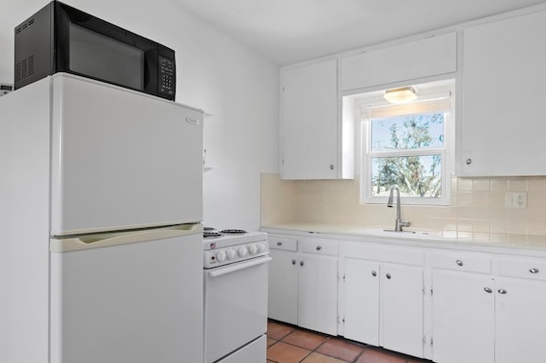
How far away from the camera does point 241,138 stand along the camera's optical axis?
306 centimetres

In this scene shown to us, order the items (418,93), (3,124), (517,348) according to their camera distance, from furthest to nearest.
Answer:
(418,93) → (517,348) → (3,124)

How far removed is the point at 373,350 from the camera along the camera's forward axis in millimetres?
2634

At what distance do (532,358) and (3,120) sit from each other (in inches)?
118

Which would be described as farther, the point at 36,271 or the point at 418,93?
the point at 418,93

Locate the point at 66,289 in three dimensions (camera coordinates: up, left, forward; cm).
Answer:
(-35, 67, 114)

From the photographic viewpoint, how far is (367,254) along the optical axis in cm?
268

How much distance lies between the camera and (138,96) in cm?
141

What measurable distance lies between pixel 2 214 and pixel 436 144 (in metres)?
3.06

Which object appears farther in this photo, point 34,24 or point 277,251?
point 277,251

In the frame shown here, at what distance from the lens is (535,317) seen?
2.10 meters

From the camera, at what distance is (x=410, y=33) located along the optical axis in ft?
9.29

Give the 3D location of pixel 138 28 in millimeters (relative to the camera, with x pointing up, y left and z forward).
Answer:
(946, 831, 2208)

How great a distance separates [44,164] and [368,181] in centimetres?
282

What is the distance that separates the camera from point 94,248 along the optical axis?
123cm

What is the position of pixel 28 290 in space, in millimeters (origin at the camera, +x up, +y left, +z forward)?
(-388, 870, 1253)

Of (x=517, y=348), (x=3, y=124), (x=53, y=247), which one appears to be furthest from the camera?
(x=517, y=348)

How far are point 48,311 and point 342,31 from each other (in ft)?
8.69

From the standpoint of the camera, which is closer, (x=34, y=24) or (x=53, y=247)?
(x=53, y=247)

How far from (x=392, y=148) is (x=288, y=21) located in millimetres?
1488

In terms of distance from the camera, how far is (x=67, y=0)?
1.86 m

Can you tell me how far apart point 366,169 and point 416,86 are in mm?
878

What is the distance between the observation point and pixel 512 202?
2696mm
